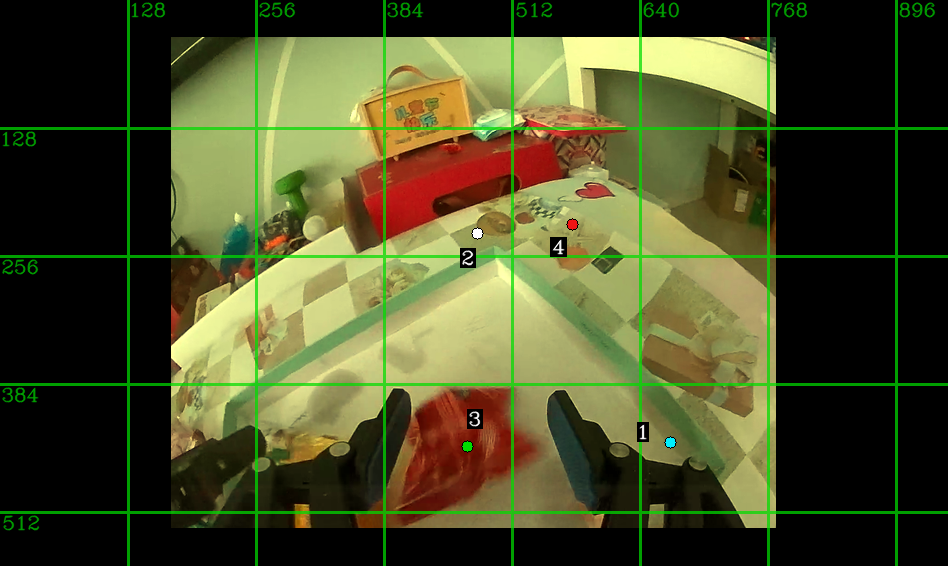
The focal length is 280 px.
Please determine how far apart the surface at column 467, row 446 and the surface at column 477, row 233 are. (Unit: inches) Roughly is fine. Approximately 9in.
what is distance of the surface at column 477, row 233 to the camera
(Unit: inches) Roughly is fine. Approximately 12in.
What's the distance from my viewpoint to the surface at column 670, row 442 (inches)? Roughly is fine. Approximately 4in.
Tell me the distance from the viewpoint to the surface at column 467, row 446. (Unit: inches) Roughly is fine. Approximately 6in.
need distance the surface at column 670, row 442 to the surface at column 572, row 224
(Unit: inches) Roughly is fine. Approximately 8in.
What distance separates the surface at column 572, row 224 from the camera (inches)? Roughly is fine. Approximately 11in.
